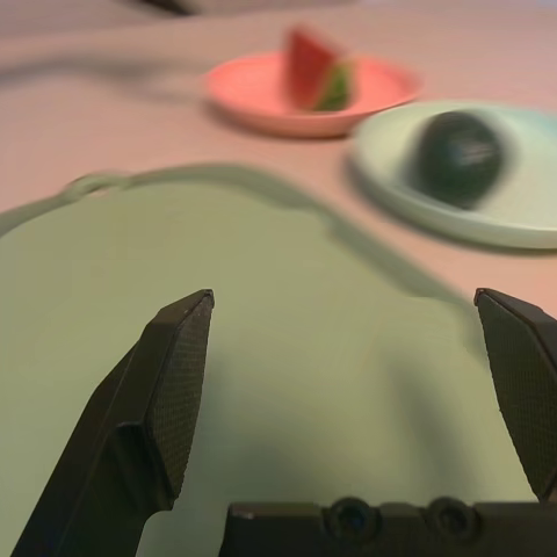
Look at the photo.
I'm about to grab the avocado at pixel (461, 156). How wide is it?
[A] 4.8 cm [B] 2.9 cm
[A]
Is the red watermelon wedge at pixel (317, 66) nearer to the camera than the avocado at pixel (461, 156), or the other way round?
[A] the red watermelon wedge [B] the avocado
[B]
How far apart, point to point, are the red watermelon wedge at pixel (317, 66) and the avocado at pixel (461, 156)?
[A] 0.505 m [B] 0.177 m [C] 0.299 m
[B]
